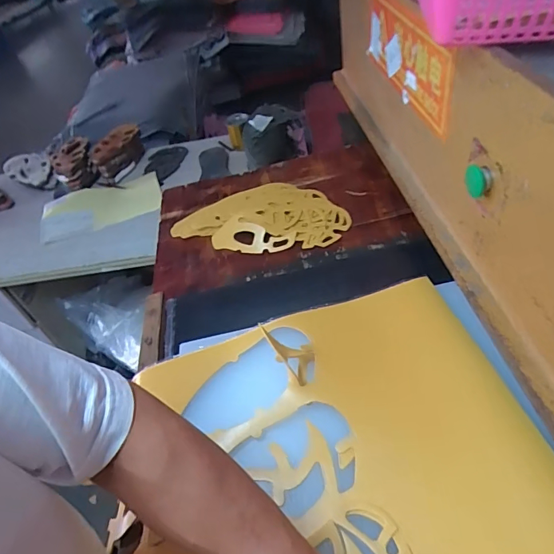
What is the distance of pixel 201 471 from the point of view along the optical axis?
33.3 cm

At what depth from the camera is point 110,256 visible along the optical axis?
1.16 meters

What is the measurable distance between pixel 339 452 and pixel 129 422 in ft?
0.92

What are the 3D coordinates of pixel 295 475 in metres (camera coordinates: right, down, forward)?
(0.021, 0.233, 0.508)

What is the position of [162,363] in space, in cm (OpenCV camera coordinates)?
(-17.4, 13.2, 65.8)

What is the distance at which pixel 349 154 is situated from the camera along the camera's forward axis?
3.237 ft

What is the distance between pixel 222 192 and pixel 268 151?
0.607 ft

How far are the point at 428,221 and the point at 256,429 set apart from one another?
1.314ft

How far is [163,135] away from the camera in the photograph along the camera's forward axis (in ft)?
6.72

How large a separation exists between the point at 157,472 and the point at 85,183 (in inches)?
51.69

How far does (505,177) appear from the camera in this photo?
0.46 m

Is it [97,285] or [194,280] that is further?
[97,285]

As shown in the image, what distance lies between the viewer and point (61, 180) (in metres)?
1.37

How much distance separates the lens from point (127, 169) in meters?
1.41

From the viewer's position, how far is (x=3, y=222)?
4.518ft

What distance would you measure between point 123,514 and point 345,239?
21.80 inches

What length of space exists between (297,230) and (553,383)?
497 millimetres

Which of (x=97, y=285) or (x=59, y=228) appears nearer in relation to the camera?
(x=59, y=228)

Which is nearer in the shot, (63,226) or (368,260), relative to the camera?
(368,260)

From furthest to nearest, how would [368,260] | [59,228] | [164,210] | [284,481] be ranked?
[59,228] → [164,210] → [368,260] → [284,481]

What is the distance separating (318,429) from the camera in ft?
1.75

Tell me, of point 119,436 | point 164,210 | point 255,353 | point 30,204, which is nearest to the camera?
point 119,436

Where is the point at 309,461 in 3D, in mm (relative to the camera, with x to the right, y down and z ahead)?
(39, 220, 516)
